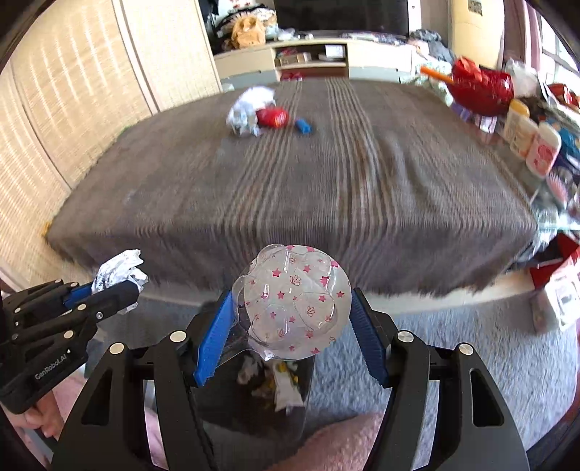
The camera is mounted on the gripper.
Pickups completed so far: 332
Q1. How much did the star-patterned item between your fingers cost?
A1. I can't tell from the view.

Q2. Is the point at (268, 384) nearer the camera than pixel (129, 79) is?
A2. Yes

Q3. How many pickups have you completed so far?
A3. 332 pickups

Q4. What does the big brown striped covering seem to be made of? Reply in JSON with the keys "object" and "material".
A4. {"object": "brown striped covering", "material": "fabric"}

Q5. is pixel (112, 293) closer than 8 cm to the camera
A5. No

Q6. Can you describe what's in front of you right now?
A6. I'm looking at a cluttered room with a large, low surface covered in dark brown striped fabric, with a few small items lying on it. My gripper is in the foreground, with a clear, rounded item patterned with pinkish-red stars between its blue-edged fingers. Below it is a dark container with some scraps inside, and there are more belongings along the right side and at the back.

